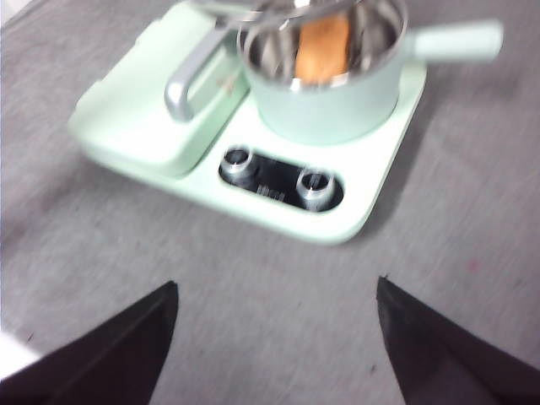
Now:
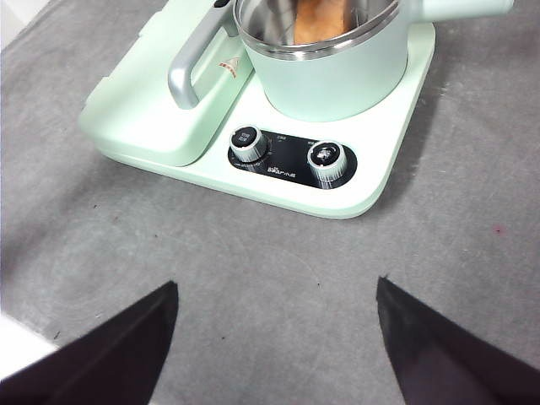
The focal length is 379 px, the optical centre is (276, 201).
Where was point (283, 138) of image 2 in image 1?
[275, 159]
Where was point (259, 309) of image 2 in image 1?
[239, 326]
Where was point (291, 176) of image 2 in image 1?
[280, 196]
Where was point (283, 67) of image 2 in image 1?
[281, 93]
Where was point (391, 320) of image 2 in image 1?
on the gripper
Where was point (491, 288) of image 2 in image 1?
[462, 321]
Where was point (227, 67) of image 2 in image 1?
[224, 86]
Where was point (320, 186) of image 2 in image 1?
[307, 208]
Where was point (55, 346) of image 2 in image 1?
[28, 348]
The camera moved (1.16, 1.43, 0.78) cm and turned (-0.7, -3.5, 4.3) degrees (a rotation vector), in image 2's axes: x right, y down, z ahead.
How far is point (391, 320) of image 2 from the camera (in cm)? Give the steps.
Same point in image 1: it moves with the camera, so can't triangulate
Estimated depth ≈ 10.7 cm
